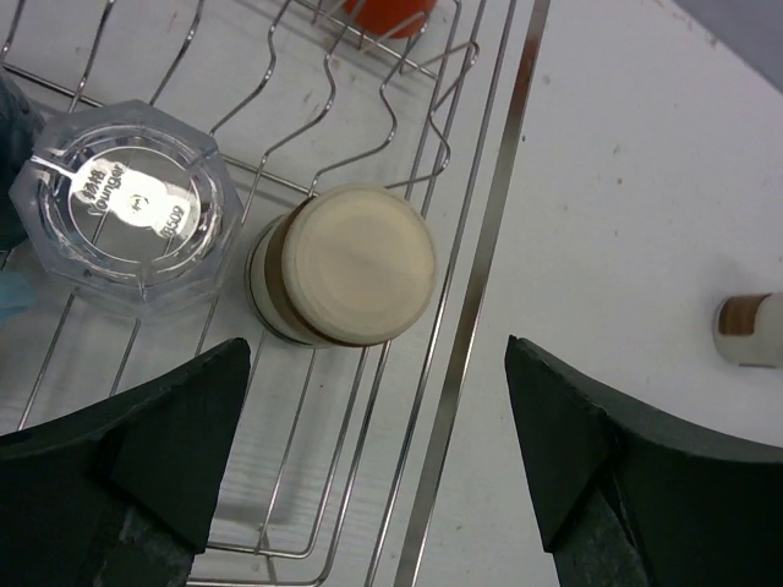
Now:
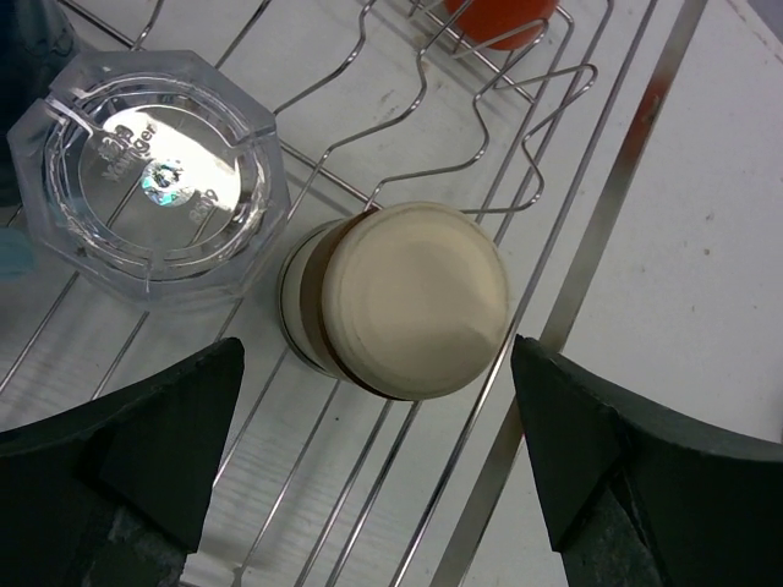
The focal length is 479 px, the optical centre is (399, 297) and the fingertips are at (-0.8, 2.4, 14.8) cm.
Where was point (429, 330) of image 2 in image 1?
[374, 287]
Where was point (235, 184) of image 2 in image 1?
[195, 198]
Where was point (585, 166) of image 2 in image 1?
[486, 127]
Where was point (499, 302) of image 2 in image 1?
[429, 256]
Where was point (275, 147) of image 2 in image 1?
[220, 162]
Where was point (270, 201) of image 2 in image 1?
[225, 206]
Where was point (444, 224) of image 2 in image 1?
[372, 200]
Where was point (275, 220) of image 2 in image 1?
[232, 222]
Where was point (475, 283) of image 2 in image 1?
[406, 244]
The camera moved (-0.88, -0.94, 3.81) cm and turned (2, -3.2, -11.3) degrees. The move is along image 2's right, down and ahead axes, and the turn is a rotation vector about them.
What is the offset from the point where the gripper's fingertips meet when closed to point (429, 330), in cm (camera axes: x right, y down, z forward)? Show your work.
Same point in image 1: (374, 287)
Lens distortion: small
Corrected for the turn = (374, 287) rotated by (-2, 3.2, 11.3) degrees = (401, 302)
Shift in x = 401 − 429 = -28 px
Pixels from centre = 401 − 399 = 2 px
Depth = (focal length × move right − pixels from centre × move ahead) ÷ shift = (479 × (-0.88) − 2 × 3.81) ÷ (-28) = (-421.52 − 7.62) ÷ (-28) = -429.14 ÷ (-28) = 15.3 cm
Right of the camera = (x − centre x) × depth ÷ focal length = (429 − 399) × 15.3 ÷ 479 = 1.0 cm
Down from the camera = (y − centre y) × depth ÷ focal length = (330 − 297) × 15.3 ÷ 479 = 1.1 cm
Offset = (right, down, depth) − fingertips = (1.0, 1.1, 15.3) − (-0.8, 2.4, 14.8) = (1.8, -1.3, 0.5) cm
If I closed now, would that point be between the fingertips? maybe
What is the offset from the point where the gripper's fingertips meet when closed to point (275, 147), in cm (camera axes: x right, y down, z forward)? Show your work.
Same point in image 1: (220, 162)
Lens distortion: small
Corrected for the turn = (220, 162) rotated by (-2, 3.2, 11.3) degrees = (279, 153)
Shift in y = 153 − 147 = 6 px, too small to triangulate
Depth ≈ 13.2 cm
Right of the camera = (x − centre x) × depth ÷ focal length = (275 − 399) × 13.2 ÷ 479 = -3.4 cm
Down from the camera = (y − centre y) × depth ÷ focal length = (147 − 297) × 13.2 ÷ 479 = -4.1 cm
Offset = (right, down, depth) − fingertips = (-3.4, -4.1, 13.2) − (-0.8, 2.4, 14.8) = (-2.6, -6.5, -1.6) cm
If I closed now, would that point be between the fingertips? no
